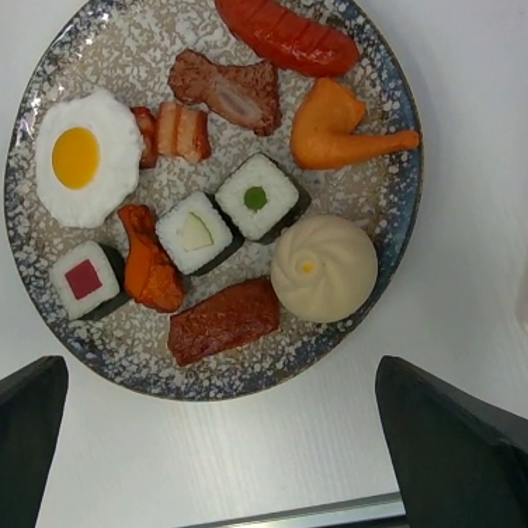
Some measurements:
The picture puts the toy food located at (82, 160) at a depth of 35.2 cm.
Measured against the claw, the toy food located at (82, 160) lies left.
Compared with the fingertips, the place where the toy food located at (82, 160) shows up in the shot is higher.
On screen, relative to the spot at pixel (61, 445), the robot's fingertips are higher.
